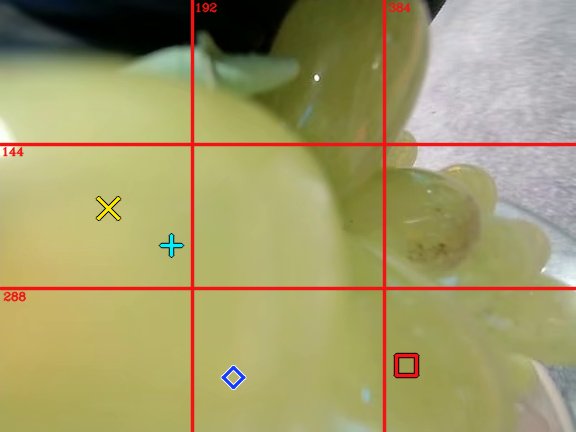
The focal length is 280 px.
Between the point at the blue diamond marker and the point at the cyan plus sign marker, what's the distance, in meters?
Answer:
Estimated: 0.05 metres.
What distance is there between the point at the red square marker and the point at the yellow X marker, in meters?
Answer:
Just about 0.12 metres.
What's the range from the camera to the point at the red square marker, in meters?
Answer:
Its depth is about 0.10 metres.
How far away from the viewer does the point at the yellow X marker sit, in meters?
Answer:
Depth: 0.10 metres.
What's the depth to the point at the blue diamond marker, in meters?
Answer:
Maybe 0.10 metres.
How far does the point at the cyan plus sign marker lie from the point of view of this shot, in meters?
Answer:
Looks like 0.10 metres.
